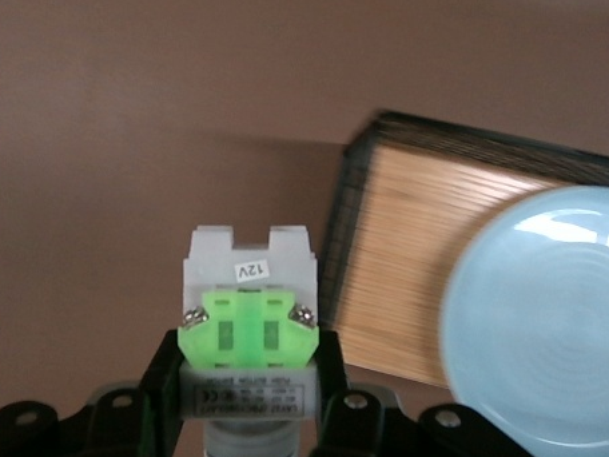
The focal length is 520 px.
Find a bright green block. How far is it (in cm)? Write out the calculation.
Position in the image: (247, 330)
Endpoints: (179, 329), (317, 329)
Span in pixels = 317 − 179 = 138 px
Actual span ≈ 3.8 cm
Distance from the camera = focal length × actual span / span in pixels = 520 × 3.8 / 138 = 14.3 cm
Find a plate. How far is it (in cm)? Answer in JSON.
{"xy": [574, 316], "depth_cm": 33.6}
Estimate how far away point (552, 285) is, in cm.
33.6
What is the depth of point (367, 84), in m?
0.50
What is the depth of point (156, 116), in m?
0.52
